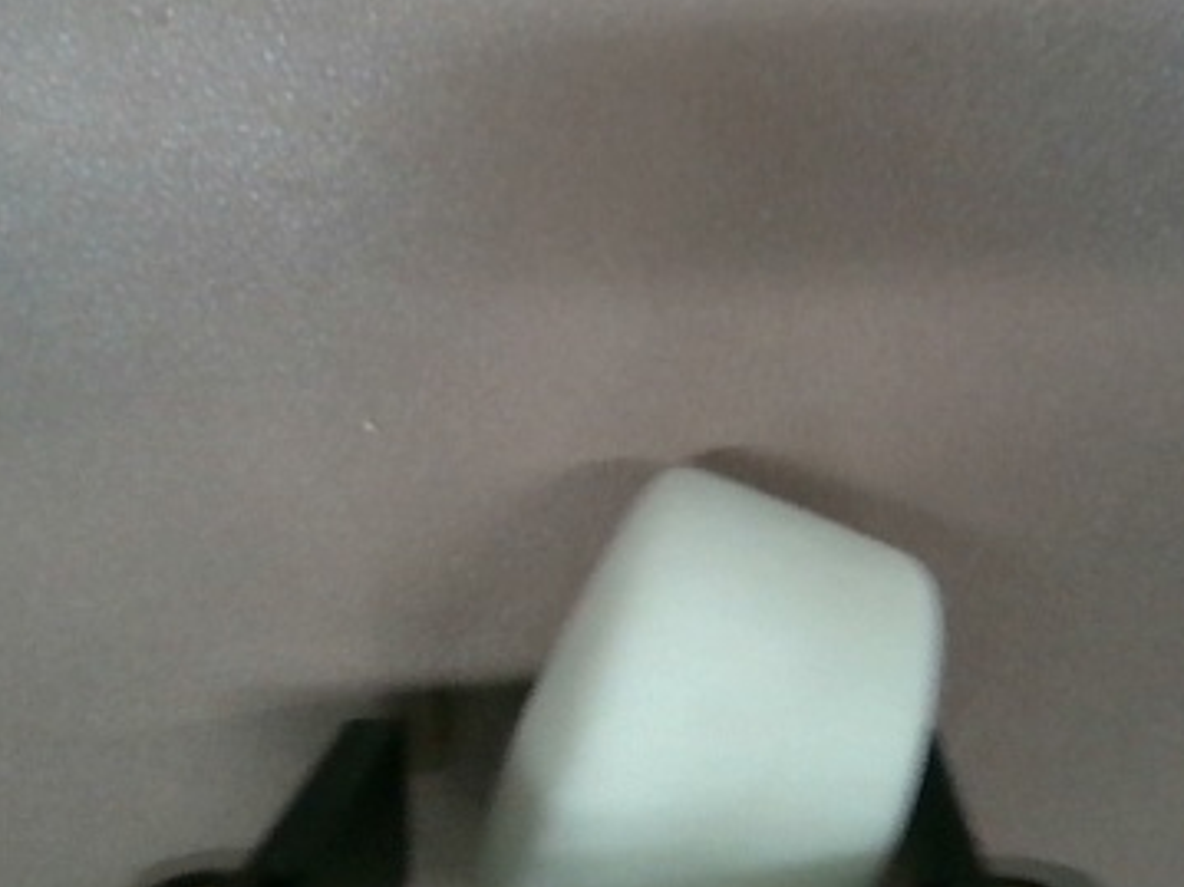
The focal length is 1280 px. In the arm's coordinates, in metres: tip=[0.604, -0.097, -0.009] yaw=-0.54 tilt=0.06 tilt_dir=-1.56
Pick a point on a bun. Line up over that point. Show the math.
Bun: pixel (707, 769)
Where the gripper would land: (635, 833)
Offset right in the image ≈ 0.009 m
Offset up in the image ≈ 0.028 m
Image right, in the arm's axes = (cos(yaw), sin(yaw)) = (cos(-0.54), sin(-0.54)) = (0.858, -0.514)
Image up, in the arm's axes = (-sin(yaw), cos(yaw)) = (0.514, 0.858)
Move = offset right × image right + offset up × image up = 0.009 × (0.858, -0.514) + 0.028 × (0.514, 0.858) = (0.022, 0.019) m
Goal = tip + move = (0.604, -0.097) + (0.022, 0.019) = (0.626, -0.078) m
Length of the move = √(0.022² + 0.019²) = 0.029 m
Lined up to begin with (within 0.02 m)? 0.029 ≥ 0.02, so no
